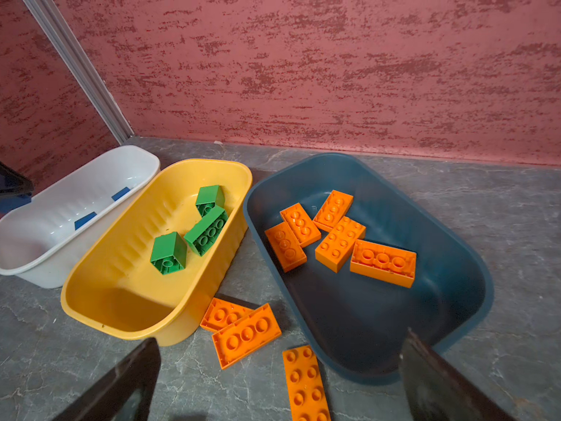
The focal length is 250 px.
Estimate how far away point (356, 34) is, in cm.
34.0
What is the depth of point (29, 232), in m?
0.407
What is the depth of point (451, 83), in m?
0.339
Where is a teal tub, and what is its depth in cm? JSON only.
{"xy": [461, 303], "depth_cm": 22.5}
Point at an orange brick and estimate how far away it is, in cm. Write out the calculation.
Location: (305, 390)
Edge pixels: (289, 396), (324, 388)
Size in pixels = sqrt((324 - 289)**2 + (396 - 388)**2) = 36 px
Real size ~ 3.1 cm
Depth = focal length * real size / size in pixels = 250 * 3.1 / 36 = 21.5 cm
